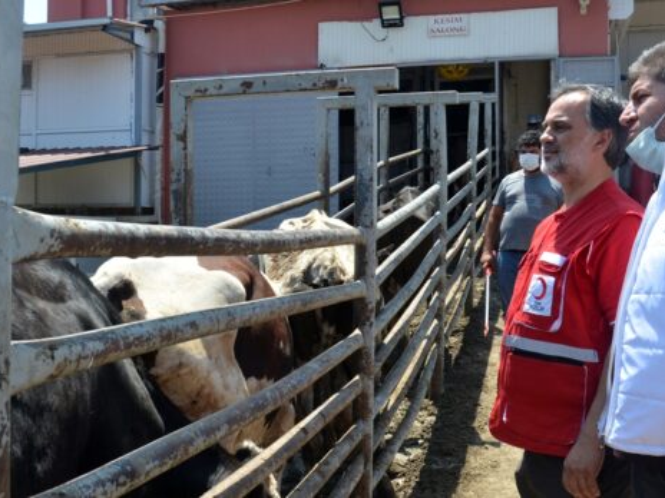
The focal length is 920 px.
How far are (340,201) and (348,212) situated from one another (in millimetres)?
6144

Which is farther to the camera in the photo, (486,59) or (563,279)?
(486,59)

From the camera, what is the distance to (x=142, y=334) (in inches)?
68.7

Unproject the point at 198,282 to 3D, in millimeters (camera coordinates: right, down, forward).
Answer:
(-539, 136, 3686)

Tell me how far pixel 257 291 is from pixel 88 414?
1938mm

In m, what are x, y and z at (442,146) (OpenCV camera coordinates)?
(0.78, -0.73, 6.64)

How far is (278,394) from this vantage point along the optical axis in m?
2.64

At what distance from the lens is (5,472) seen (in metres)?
1.38

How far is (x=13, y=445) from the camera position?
6.17 ft

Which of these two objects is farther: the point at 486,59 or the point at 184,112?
the point at 486,59

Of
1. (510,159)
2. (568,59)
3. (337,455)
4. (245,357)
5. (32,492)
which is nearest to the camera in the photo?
(32,492)

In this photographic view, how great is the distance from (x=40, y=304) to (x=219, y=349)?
1234mm

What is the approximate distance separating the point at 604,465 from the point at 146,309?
1.69 m

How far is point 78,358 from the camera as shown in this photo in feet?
5.00

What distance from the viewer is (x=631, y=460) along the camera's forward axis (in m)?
2.19

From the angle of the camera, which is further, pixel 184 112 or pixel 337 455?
pixel 184 112

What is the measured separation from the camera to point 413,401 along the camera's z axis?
17.5 ft

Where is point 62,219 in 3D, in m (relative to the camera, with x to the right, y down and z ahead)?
(-0.45, -0.05, 1.52)

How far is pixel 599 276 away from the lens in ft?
8.84

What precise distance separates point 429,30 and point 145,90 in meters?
4.78

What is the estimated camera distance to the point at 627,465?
8.69 ft

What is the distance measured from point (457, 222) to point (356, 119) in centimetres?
410

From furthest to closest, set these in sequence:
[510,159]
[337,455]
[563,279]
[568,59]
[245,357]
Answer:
[510,159]
[568,59]
[245,357]
[337,455]
[563,279]
